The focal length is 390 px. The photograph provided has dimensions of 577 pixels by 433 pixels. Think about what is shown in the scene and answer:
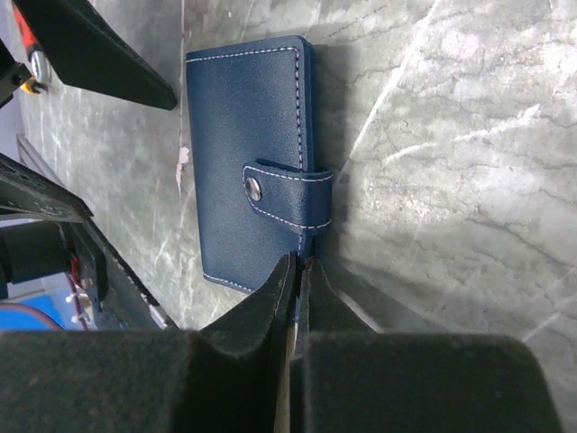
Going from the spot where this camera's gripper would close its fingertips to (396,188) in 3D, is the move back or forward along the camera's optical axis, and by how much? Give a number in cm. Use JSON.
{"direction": "back", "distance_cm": 2.8}

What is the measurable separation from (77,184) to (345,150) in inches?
14.98

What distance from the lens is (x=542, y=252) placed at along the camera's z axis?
0.09 metres

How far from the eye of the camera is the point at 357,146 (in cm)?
13.1

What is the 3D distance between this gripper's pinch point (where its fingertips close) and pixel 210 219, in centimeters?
5.6

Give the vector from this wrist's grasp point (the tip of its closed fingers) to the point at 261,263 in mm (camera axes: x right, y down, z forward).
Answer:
(-17, 2, 14)

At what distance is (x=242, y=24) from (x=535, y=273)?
0.14 m

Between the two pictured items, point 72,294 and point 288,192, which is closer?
point 288,192

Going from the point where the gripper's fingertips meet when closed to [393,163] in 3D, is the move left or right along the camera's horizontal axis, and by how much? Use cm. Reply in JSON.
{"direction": "right", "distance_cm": 2.8}

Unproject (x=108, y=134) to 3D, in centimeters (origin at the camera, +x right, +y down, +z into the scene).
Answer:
(-14.3, -6.5, 32.3)

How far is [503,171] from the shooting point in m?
0.10

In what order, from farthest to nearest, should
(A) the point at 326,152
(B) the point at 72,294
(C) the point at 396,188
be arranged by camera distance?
(B) the point at 72,294 → (A) the point at 326,152 → (C) the point at 396,188

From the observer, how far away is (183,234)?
0.818ft

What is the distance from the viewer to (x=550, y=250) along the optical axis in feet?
0.30

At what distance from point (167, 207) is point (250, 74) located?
144mm

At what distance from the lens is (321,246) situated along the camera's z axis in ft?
0.50

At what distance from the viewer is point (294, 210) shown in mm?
136

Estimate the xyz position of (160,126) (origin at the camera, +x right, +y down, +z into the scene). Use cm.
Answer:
(-7.8, -5.5, 24.5)

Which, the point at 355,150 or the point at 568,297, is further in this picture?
the point at 355,150

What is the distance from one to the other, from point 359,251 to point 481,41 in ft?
0.25

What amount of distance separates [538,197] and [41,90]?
50.9 centimetres

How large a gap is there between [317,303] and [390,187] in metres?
0.05

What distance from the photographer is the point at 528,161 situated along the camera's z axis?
90 mm

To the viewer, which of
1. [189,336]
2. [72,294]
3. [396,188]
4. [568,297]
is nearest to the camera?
[189,336]

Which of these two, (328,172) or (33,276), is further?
(33,276)

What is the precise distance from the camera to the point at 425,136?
0.363 ft

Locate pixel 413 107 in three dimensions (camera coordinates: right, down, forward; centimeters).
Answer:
(3.7, -3.2, 11.2)
